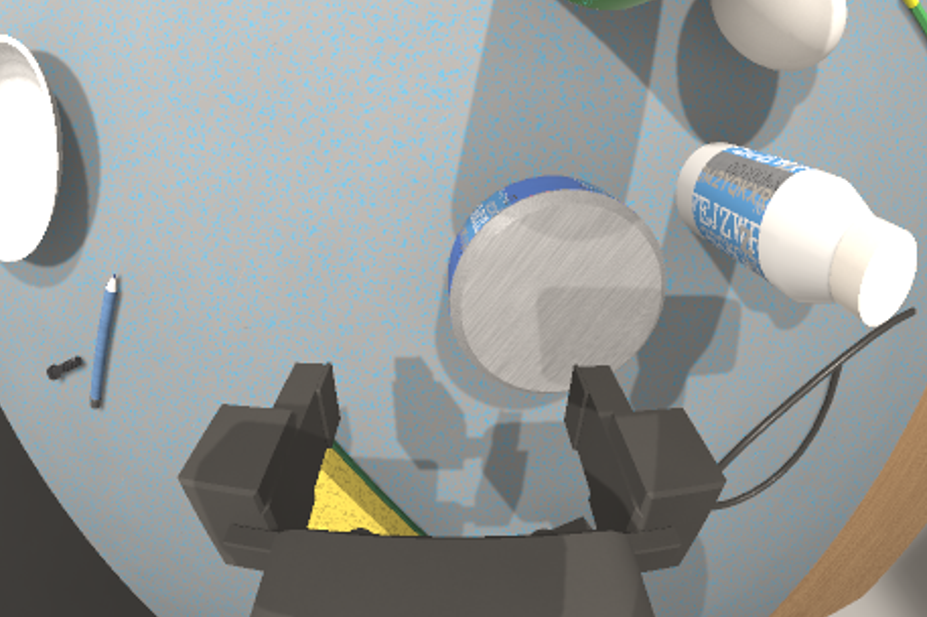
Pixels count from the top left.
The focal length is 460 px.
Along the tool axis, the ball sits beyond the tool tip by two centimetres.
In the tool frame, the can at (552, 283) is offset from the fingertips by four centimetres to the right, two centimetres up and three centimetres forward.
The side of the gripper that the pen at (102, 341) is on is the left.
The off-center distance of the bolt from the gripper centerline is twenty-four centimetres to the left.
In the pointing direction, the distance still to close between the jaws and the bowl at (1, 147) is five centimetres.
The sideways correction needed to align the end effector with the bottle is ten centimetres to the right.
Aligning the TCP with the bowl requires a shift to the left.
